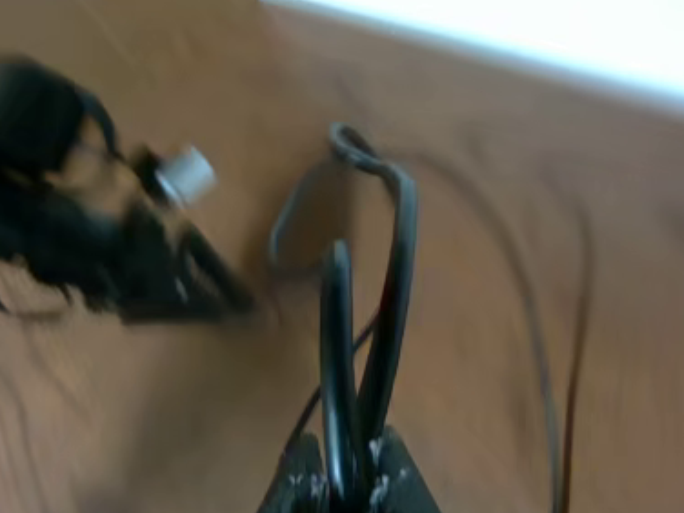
Input: Which of these is closer to the viewer: the point at (144, 284) or the point at (583, 202)?
Output: the point at (144, 284)
Input: Let me know the depth of the point at (90, 210). Measure in mm.
Output: 392 mm
Input: is the point at (493, 284) closer than 800 mm to the camera
Output: yes
Input: Which one is closer to the lens, the point at (663, 50) or the point at (80, 128), in this image?
Output: the point at (80, 128)
Input: the depth at the point at (302, 355) in mm?
Output: 494 mm
Input: How far from the point at (90, 210) is the point at (302, 355) in mm?
Output: 205 mm
